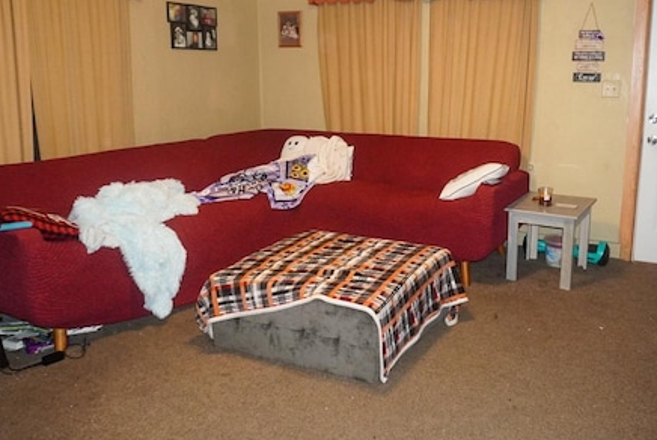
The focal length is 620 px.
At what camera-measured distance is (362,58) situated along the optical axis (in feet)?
16.1

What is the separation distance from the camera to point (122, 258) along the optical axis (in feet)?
10.4

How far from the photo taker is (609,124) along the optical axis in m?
4.16

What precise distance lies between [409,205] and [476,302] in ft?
2.48

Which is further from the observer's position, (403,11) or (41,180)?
(403,11)

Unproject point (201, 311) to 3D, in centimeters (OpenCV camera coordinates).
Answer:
(-60, 43, 302)

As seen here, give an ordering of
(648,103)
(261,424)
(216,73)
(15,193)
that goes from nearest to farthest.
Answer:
(261,424) → (15,193) → (648,103) → (216,73)

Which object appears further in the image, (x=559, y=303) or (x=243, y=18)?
(x=243, y=18)

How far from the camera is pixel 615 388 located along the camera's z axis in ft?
8.44

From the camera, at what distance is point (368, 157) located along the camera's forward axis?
4.70 meters

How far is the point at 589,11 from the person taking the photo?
410 centimetres

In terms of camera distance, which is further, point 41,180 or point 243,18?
point 243,18

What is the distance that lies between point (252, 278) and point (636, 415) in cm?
171

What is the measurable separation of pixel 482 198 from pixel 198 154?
6.65 feet

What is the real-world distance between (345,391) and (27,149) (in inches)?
97.0

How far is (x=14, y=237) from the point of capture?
9.44ft

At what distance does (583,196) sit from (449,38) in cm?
153

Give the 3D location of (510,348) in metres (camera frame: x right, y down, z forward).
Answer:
(0.88, 0.63, 2.97)

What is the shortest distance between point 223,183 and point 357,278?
5.77 ft

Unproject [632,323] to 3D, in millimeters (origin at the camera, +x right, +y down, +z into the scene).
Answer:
(1623, 553, 3212)

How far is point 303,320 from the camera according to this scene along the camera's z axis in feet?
9.02

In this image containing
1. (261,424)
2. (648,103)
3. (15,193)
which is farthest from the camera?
(648,103)

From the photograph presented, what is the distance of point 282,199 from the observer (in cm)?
410
